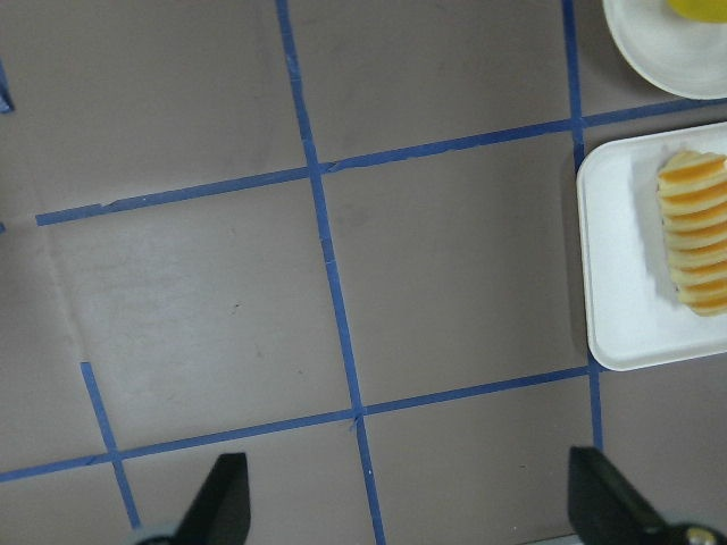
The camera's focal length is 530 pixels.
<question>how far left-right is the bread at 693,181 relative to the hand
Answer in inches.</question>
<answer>right by 10.5 inches</answer>
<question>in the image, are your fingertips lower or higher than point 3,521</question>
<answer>higher</answer>
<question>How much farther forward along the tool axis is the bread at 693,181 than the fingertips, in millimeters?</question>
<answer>about 303 millimeters</answer>
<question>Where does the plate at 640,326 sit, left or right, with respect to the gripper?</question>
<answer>right</answer>
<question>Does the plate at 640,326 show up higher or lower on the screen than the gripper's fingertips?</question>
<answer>higher</answer>
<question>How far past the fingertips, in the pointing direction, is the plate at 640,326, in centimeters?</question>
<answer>about 35.8 centimeters</answer>
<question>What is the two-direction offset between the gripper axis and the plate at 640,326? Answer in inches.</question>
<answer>right by 10.1 inches, then down by 1.4 inches</answer>
